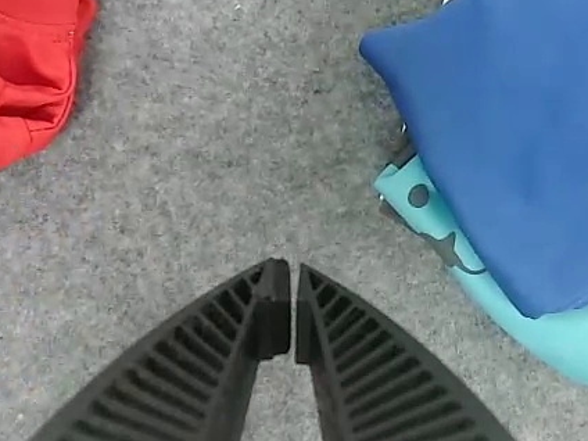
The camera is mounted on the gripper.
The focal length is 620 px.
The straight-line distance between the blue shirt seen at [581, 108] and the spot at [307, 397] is 17.5cm.
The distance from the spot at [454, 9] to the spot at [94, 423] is 23.1cm.
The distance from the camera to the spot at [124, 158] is 28.3cm.
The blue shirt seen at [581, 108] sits 25.6cm from the camera.
